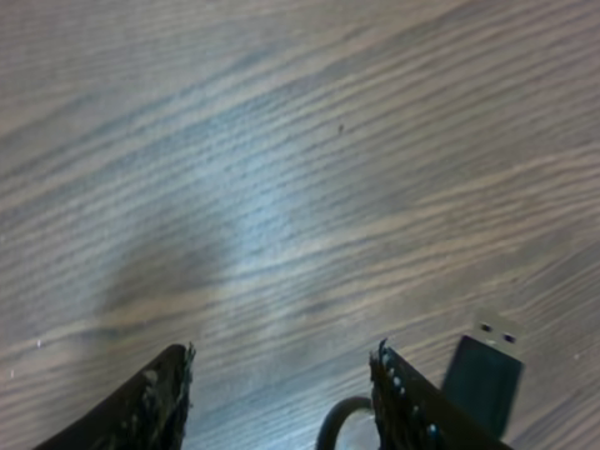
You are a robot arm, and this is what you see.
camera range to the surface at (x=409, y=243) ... 26.4 cm
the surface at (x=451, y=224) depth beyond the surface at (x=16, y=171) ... 6.0 cm
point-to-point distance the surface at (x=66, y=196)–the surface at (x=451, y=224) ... 23.5 cm
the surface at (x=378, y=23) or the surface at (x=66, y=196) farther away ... The surface at (x=378, y=23)
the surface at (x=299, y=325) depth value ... 24.4 cm
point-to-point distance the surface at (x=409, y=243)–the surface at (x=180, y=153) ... 15.2 cm
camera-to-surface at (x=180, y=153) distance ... 23.3 cm
